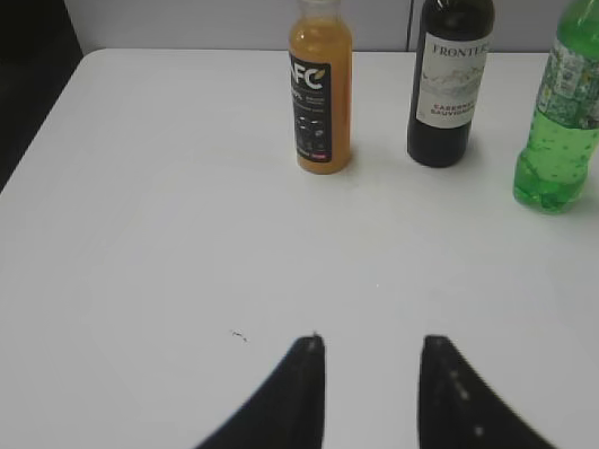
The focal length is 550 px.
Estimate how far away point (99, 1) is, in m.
0.640
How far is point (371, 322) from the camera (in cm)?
41.8
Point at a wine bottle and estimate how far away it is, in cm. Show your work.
Position in the image: (451, 82)
Edge pixels: (415, 64), (481, 77)
Span in the image = sqrt((481 - 415)^2 + (77 - 64)^2) = 67 px
Physical span: about 5.7 cm
Depth = focal length * physical span / span in the image = 550 * 5.7 / 67 = 46.8 cm
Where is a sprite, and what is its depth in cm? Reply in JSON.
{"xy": [577, 99], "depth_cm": 41.4}
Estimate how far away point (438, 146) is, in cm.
52.9
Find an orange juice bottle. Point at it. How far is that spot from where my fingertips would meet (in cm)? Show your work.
Where the fingertips would meet: at (372, 381), depth: about 12.0 cm
Orange juice bottle: at (318, 95), depth: about 47.1 cm
Forward = object depth - fingertip depth = 47.1 - 12.0 = 35.1 cm
Right of the fingertips: about -3.9 cm
Down from the fingertips: about -14.9 cm
Total distance = sqrt(forward^2 + right^2 + down^2) = sqrt(35.1^2 + (-3.9)^2 + (-14.9)^2) = 38.3 cm
